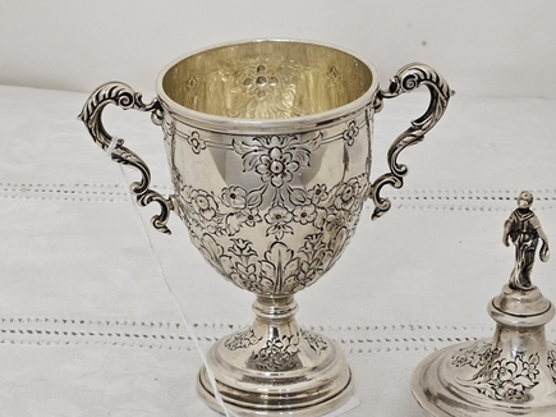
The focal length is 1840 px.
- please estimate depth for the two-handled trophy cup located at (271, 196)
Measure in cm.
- 74.3 cm.
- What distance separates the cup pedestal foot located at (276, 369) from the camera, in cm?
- 79.8 cm.
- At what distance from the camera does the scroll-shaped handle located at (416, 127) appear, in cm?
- 78.0 cm.
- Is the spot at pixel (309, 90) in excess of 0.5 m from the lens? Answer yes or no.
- Yes.
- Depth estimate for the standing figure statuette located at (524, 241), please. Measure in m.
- 0.754 m.
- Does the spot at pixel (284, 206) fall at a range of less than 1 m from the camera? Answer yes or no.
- Yes.
